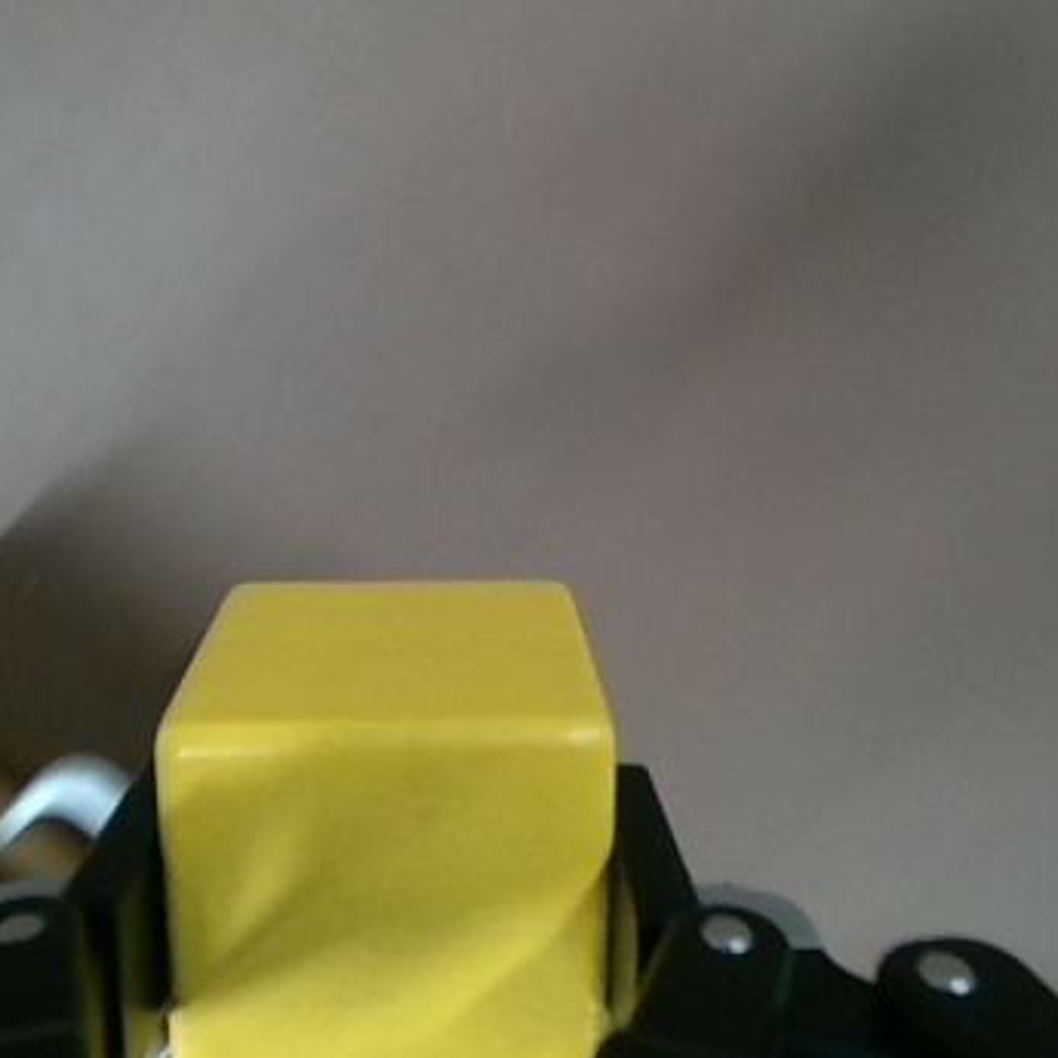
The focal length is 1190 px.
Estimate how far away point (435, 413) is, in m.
0.491
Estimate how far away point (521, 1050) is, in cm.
13.3
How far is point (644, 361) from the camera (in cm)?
48.9
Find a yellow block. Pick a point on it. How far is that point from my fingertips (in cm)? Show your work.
Where the fingertips would meet: pixel (406, 825), depth ≈ 16.4 cm
Yellow block: pixel (385, 755), depth ≈ 12.6 cm
Forward = object depth - fingertip depth = 12.6 - 16.4 = -3.8 cm
Right of the fingertips ≈ 0.0 cm
Down from the fingertips ≈ -2.1 cm
Total distance = sqrt(forward^2 + right^2 + down^2) = sqrt((-3.8)^2 + 0.0^2 + (-2.1)^2) = 4.3 cm
